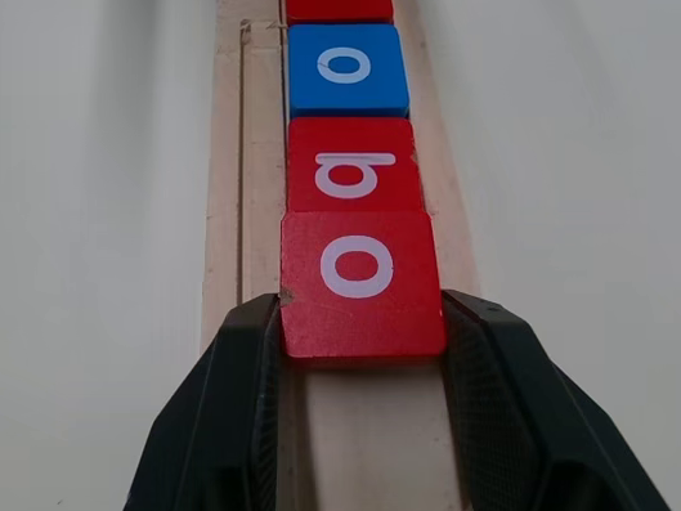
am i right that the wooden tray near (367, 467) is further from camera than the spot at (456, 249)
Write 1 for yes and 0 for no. 0
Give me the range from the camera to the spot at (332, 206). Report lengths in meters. Maybe 0.107 meters.
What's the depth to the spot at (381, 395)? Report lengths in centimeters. Somewhere near 9.9 centimeters.
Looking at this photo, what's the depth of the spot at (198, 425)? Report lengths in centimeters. 6.3 centimeters.
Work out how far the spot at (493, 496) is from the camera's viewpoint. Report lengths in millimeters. The camera is 73 millimeters from the spot at (493, 496).
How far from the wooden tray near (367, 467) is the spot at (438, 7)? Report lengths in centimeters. Around 14.8 centimeters, point to point.
